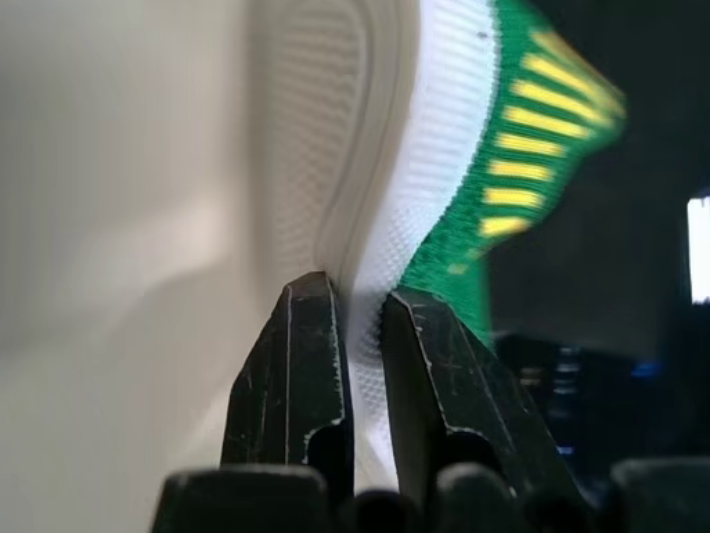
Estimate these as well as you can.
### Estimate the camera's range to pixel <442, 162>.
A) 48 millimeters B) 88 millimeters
B

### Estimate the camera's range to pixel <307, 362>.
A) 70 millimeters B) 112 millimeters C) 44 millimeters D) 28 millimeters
A

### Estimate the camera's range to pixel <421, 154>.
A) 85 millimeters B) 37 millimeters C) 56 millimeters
A

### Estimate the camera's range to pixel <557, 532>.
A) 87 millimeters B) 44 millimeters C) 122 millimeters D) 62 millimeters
D

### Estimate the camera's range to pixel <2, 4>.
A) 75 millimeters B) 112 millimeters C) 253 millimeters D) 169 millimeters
A

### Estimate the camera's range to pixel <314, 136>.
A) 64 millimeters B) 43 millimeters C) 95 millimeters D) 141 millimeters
C

